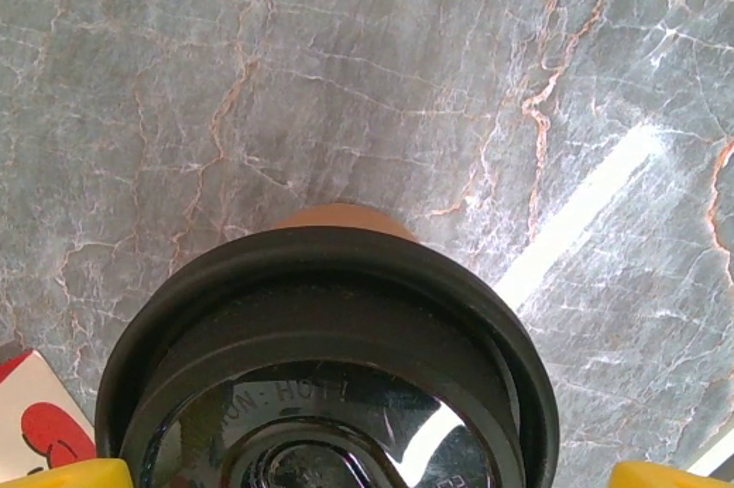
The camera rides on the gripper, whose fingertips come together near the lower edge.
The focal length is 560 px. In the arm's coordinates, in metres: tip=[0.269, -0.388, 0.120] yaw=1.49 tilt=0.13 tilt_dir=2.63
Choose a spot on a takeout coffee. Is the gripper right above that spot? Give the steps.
Takeout coffee: at (326, 412)
Where the gripper would land: (366, 481)
Error right in the picture ≈ -0.006 m
Error up in the picture ≈ 0.014 m
Picture right, in the arm's axes = (cos(yaw), sin(yaw)) = (cos(1.49), sin(1.49)) = (0.081, 0.997)
Picture up, in the arm's axes = (-sin(yaw), cos(yaw)) = (-0.997, 0.081)
Move = error right × picture right + error up × picture up = -0.006 × (0.081, 0.997) + 0.014 × (-0.997, 0.081) = (-0.014, -0.005) m
New position = tip + move = (0.269, -0.388) + (-0.014, -0.005) = (0.255, -0.393) m
Distance to move = √((-0.014)² + (-0.005)²) = 0.015 m
Lined up (within 0.02 m)? 0.015 < 0.02, so yes
